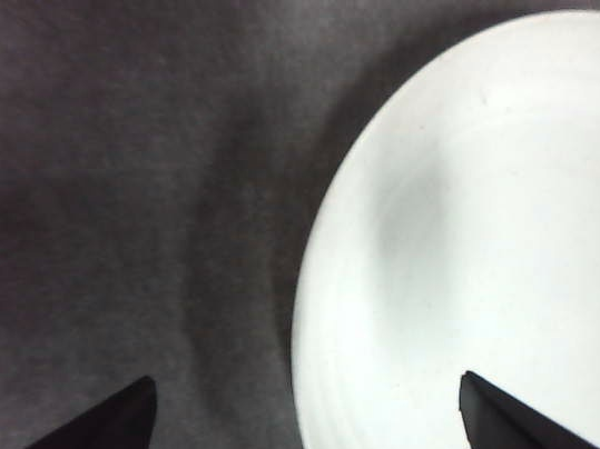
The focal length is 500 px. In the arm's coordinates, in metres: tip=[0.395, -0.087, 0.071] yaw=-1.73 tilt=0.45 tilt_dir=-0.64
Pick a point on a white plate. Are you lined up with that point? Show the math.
White plate: pixel (490, 289)
Where the gripper would land: (296, 373)
Error right in the image ≈ 0.074 m
Error up in the image ≈ 0.024 m
Image right, in the arm's axes = (cos(yaw), sin(yaw)) = (cos(-1.73), sin(-1.73)) = (-0.159, -0.987)
Image up, in the arm's axes = (-sin(yaw), cos(yaw)) = (0.987, -0.159)
Move = error right × image right + error up × image up = 0.074 × (-0.159, -0.987) + 0.024 × (0.987, -0.159) = (0.012, -0.077) m
Goal = tip + move = (0.395, -0.087) + (0.012, -0.077) = (0.407, -0.164) m
Distance to move = √(0.012² + (-0.077)²) = 0.078 m
Lined up (within 0.02 m)? 0.078 ≥ 0.02, so no
